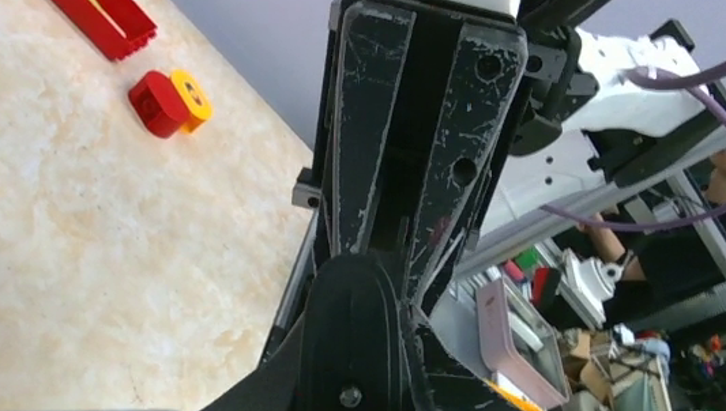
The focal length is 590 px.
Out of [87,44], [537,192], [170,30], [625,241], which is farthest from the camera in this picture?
[625,241]

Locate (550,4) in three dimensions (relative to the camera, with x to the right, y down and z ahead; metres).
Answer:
(0.079, -0.085, 0.253)

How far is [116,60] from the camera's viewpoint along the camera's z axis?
626mm

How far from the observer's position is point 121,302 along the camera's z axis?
47.8 centimetres

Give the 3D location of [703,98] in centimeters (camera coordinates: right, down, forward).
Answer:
(25.7, -8.0, 44.5)

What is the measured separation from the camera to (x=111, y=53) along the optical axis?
61.7 centimetres

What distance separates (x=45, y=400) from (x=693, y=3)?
82.5cm

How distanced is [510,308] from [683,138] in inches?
24.12

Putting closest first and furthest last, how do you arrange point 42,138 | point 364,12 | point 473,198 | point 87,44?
point 364,12 < point 473,198 < point 42,138 < point 87,44

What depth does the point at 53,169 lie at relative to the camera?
1.625 ft

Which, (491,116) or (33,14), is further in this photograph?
(33,14)

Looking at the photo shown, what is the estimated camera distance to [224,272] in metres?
0.59

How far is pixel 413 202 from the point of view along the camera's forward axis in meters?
0.20

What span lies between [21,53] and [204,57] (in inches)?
10.32

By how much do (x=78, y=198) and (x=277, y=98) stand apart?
1.431 feet

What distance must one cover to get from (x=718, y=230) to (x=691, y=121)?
2.055 ft

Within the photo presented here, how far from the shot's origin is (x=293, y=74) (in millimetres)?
867

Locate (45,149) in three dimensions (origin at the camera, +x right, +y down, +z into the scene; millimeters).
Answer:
(-268, -47, 499)

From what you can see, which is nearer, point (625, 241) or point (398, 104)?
point (398, 104)

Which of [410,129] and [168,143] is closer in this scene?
[410,129]

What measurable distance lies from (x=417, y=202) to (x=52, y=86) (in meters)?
0.47

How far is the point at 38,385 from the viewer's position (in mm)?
392

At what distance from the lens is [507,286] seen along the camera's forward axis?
105.0cm
